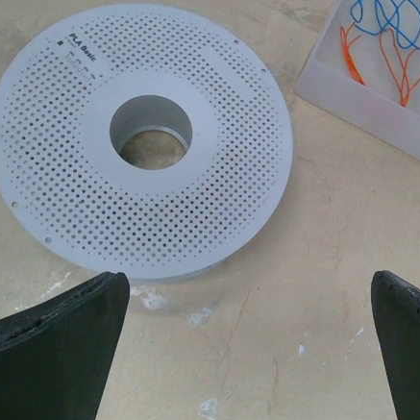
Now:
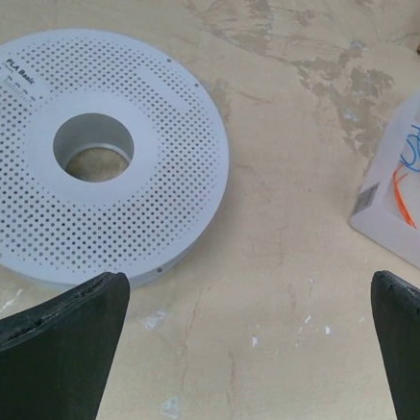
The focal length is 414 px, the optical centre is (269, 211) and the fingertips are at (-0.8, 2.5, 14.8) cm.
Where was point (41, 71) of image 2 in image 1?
[103, 48]
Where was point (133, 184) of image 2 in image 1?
[188, 174]
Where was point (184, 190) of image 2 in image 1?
[242, 185]
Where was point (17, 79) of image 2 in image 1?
[79, 55]
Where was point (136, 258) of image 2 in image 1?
[186, 254]
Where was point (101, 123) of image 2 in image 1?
[160, 105]
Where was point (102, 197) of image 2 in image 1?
[155, 186]
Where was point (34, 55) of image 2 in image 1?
[97, 30]
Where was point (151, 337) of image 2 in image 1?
[194, 334]
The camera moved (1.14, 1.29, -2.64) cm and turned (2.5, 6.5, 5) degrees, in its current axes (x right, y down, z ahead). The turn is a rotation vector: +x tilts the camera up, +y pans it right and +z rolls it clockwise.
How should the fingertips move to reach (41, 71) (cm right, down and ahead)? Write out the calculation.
Same point in image 1: (103, 48)
Lens distortion: small
With the camera's turn undone = (103, 48) rotated by (-2.5, -6.5, -5) degrees = (35, 78)
Disparity in y = 78 - 71 = 7 px, too small to triangulate
Estimated depth: about 29.9 cm
Right of the camera: about -16.6 cm
Down from the camera: about -10.2 cm
From the fingertips = (right, down, depth) - fingertips = (-16.6, -10.2, 29.9) - (-0.8, 2.5, 14.8) = (-15.8, -12.7, 15.1) cm
Between the fingers? no
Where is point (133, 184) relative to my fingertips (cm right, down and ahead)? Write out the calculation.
Same point in image 1: (188, 174)
Lens distortion: small
With the camera's turn undone = (188, 174) rotated by (-2.5, -6.5, -5) degrees = (136, 201)
Disparity in y = 201 - 184 = 17 px
Pixels from centre = 201 - 211 = -10 px
Depth = (focal length * move down - pixels from centre * move ahead) / disparity = (414 * 1.29 - (-10) * (-2.64)) / 17 = (534.06 - 26.4) / 17 = 507.66 / 17 = 29.9 cm
Right of the camera = (x - centre x) * depth / focal length = (133 - 269) * 29.9 / 414 = -9.8 cm
Down from the camera = (y - centre y) * depth / focal length = (184 - 211) * 29.9 / 414 = -1.9 cm
From the fingertips = (right, down, depth) - fingertips = (-9.8, -1.9, 29.9) - (-0.8, 2.5, 14.8) = (-9.0, -4.4, 15.1) cm
Between the fingers? no
